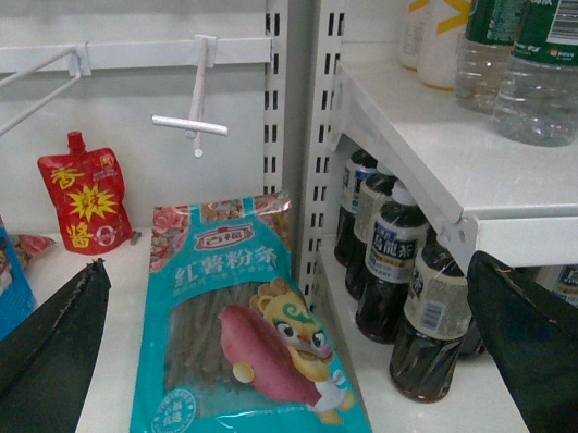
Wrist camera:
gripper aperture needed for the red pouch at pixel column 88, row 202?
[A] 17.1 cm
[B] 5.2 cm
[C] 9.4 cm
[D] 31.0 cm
[C] 9.4 cm
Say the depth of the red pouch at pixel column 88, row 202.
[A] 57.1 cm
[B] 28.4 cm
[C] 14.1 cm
[A] 57.1 cm
